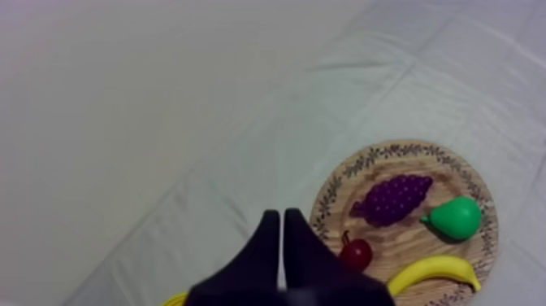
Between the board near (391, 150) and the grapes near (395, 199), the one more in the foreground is the grapes.
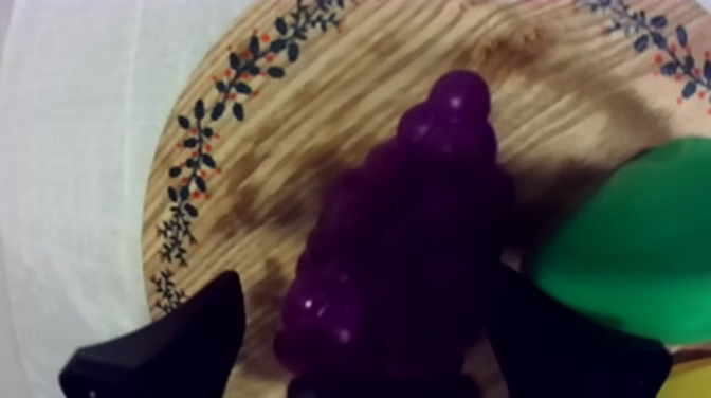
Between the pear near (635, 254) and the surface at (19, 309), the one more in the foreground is the pear near (635, 254).
